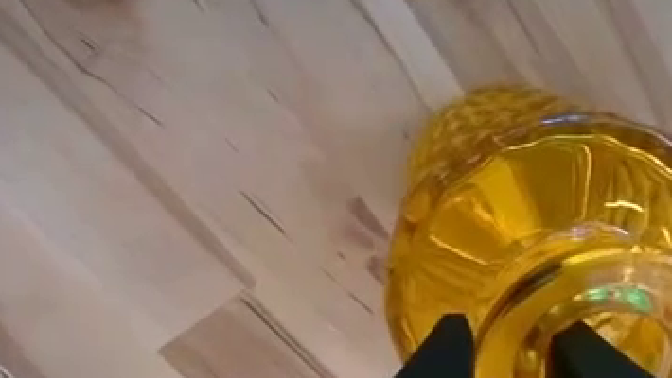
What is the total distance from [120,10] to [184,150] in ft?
0.133

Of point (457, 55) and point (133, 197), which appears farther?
point (133, 197)

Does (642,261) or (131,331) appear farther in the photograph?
(131,331)

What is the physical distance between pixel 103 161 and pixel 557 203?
0.137 m

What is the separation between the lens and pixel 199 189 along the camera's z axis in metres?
0.196

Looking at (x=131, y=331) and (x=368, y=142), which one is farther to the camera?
(x=131, y=331)

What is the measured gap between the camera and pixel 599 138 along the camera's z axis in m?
0.114

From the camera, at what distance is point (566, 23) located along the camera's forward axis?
17.1 centimetres

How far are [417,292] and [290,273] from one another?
0.287 ft

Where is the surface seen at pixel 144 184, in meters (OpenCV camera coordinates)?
(-0.056, -0.001, 0.197)

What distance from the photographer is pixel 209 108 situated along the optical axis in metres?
0.188

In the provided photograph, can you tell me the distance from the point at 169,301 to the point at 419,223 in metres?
0.116

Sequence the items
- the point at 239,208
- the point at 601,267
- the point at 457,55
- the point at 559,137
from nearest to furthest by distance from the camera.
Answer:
the point at 601,267
the point at 559,137
the point at 457,55
the point at 239,208

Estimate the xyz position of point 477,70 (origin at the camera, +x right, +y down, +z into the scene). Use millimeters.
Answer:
(41, -34, 177)

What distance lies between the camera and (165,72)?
0.609ft

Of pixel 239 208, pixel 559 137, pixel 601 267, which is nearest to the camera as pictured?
pixel 601 267

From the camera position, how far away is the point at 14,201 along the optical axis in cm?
20.2

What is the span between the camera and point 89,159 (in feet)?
0.643

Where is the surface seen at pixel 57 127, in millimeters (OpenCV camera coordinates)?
(-78, -17, 194)

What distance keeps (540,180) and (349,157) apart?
0.272ft

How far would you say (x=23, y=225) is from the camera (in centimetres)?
20.4

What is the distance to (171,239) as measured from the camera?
202mm
